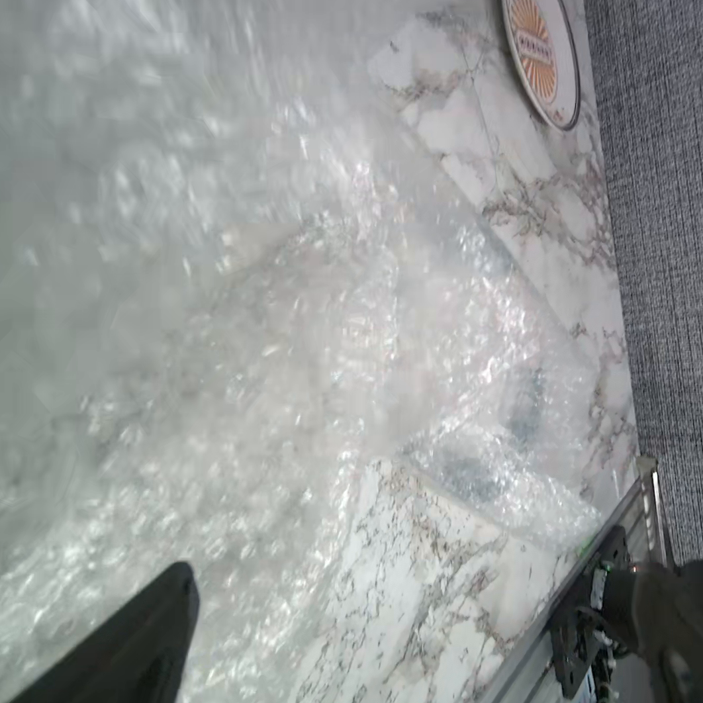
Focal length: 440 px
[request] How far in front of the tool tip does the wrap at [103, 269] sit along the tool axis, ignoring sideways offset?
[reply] The wrap at [103, 269]: 0.088 metres.
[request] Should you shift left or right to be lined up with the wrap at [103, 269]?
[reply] Left, as far as I can tell.
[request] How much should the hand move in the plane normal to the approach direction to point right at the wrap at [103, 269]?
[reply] Go 0.108 metres to the left and 0.035 metres up.
